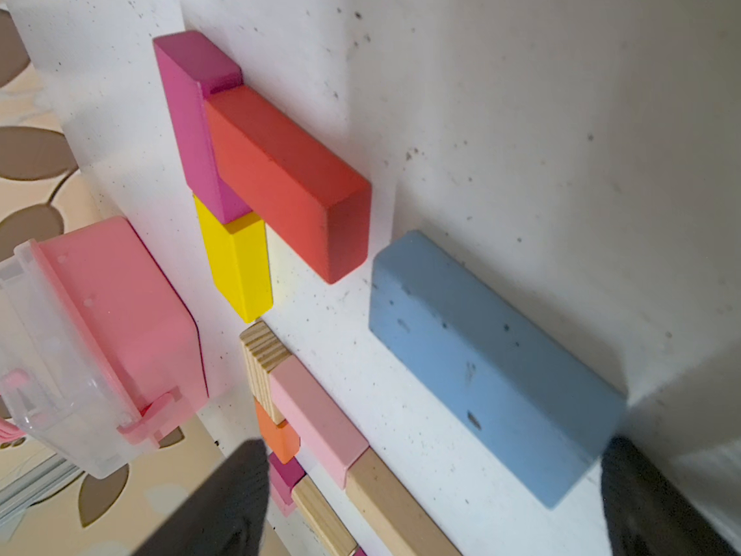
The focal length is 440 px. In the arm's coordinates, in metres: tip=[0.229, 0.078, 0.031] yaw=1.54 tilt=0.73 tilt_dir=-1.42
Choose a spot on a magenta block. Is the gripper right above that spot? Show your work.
Magenta block: pixel (199, 71)
Where the gripper would land: (469, 422)
Gap right in the image ≈ -0.113 m
Gap up in the image ≈ 0.054 m
Image right, in the arm's axes = (cos(yaw), sin(yaw)) = (cos(1.54), sin(1.54)) = (0.031, 1.000)
Image up, in the arm's axes = (-sin(yaw), cos(yaw)) = (-1.000, 0.031)
Move = gap right × image right + gap up × image up = -0.113 × (0.031, 1.000) + 0.054 × (-1.000, 0.031) = (-0.058, -0.111) m
New position = tip + move = (0.229, 0.078) + (-0.058, -0.111) = (0.171, -0.033) m
Distance to move = √((-0.058)² + (-0.111)²) = 0.125 m
Lined up (within 0.02 m)? 0.125 ≥ 0.02, so no
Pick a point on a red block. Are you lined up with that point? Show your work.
Red block: pixel (294, 182)
Where the gripper would land: (469, 422)
Gap right in the image ≈ -0.060 m
Gap up in the image ≈ 0.037 m
Image right, in the arm's axes = (cos(yaw), sin(yaw)) = (cos(1.54), sin(1.54)) = (0.031, 1.000)
Image up, in the arm's axes = (-sin(yaw), cos(yaw)) = (-1.000, 0.031)
Move = gap right × image right + gap up × image up = -0.060 × (0.031, 1.000) + 0.037 × (-1.000, 0.031) = (-0.039, -0.059) m
New position = tip + move = (0.229, 0.078) + (-0.039, -0.059) = (0.190, 0.019) m
Distance to move = √((-0.039)² + (-0.059)²) = 0.071 m
Lined up (within 0.02 m)? 0.071 ≥ 0.02, so no
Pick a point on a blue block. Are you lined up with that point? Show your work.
Blue block: pixel (528, 398)
Where the gripper would land: (469, 422)
Gap right in the image ≈ 0.013 m
Gap up in the image ≈ 0.018 m
Image right, in the arm's axes = (cos(yaw), sin(yaw)) = (cos(1.54), sin(1.54)) = (0.031, 1.000)
Image up, in the arm's axes = (-sin(yaw), cos(yaw)) = (-1.000, 0.031)
Move = gap right × image right + gap up × image up = 0.013 × (0.031, 1.000) + 0.018 × (-1.000, 0.031) = (-0.018, 0.014) m
New position = tip + move = (0.229, 0.078) + (-0.018, 0.014) = (0.211, 0.092) m
Distance to move = √((-0.018)² + 0.014²) = 0.023 m
Lined up (within 0.02 m)? 0.023 ≥ 0.02, so no
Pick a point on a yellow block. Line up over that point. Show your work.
Yellow block: pixel (234, 242)
Where the gripper would land: (469, 422)
Gap right in the image ≈ -0.120 m
Gap up in the image ≈ -0.013 m (measured parallel to the ground, though from here the point appears above the landing spot)
Image right, in the arm's axes = (cos(yaw), sin(yaw)) = (cos(1.54), sin(1.54)) = (0.031, 1.000)
Image up, in the arm's axes = (-sin(yaw), cos(yaw)) = (-1.000, 0.031)
Move = gap right × image right + gap up × image up = -0.120 × (0.031, 1.000) + (-0.013) × (-1.000, 0.031) = (0.009, -0.120) m
New position = tip + move = (0.229, 0.078) + (0.009, -0.120) = (0.238, -0.042) m
Distance to move = √(0.009² + (-0.120)²) = 0.120 m
Lined up to begin with (within 0.02 m)? 0.120 ≥ 0.02, so no
